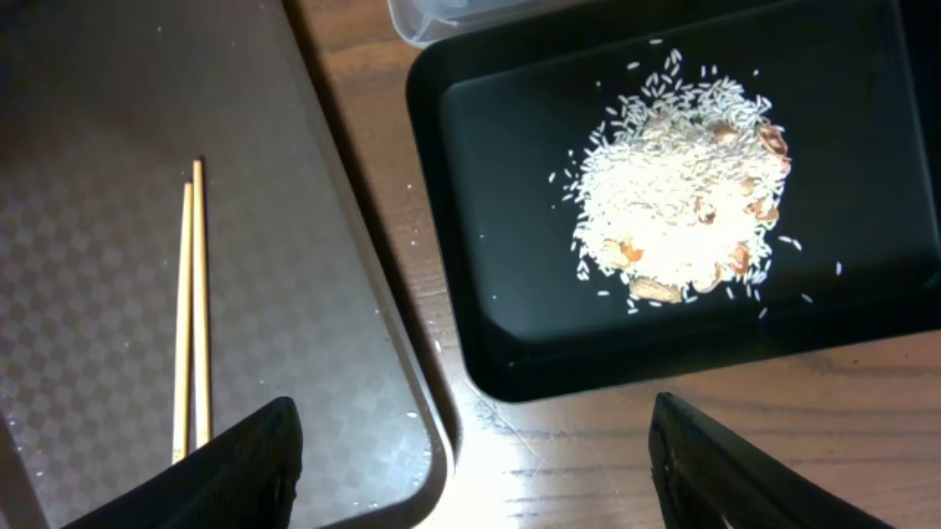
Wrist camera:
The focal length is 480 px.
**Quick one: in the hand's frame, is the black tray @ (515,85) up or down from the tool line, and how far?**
You'd move 50 mm up.

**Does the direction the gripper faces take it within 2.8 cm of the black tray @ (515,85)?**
No

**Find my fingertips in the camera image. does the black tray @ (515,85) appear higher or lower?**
In the camera image, the black tray @ (515,85) appears higher than the fingertips.

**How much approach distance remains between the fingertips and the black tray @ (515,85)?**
The black tray @ (515,85): 216 mm.

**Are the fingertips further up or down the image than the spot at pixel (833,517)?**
In the image, the fingertips appear further up.

